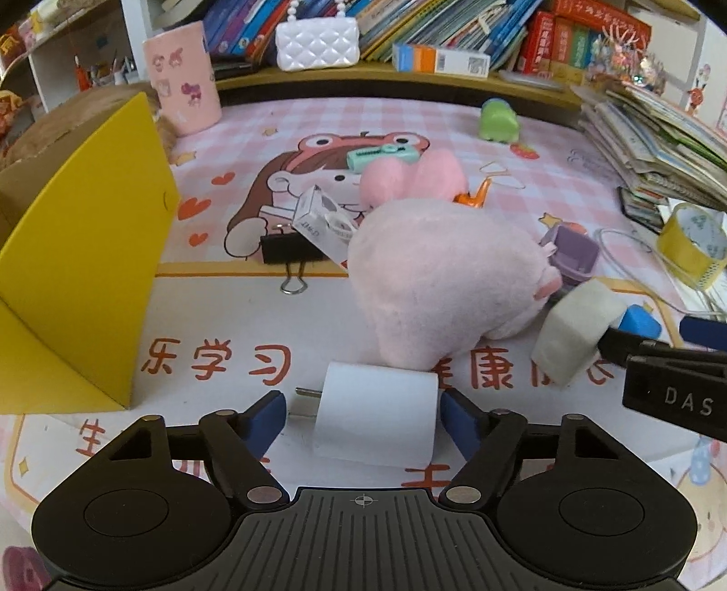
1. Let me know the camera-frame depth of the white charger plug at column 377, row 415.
around 13.5 cm
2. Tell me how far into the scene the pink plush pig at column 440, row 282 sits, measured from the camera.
around 13.4 cm
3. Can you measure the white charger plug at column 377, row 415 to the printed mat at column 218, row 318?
around 12.1 cm
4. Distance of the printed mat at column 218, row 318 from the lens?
around 19.7 cm
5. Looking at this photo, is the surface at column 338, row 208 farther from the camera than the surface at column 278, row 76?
no
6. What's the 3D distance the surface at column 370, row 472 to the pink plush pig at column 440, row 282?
around 9.2 cm
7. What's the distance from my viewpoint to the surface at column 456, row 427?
around 12.2 cm
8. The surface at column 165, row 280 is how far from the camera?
around 21.7 cm
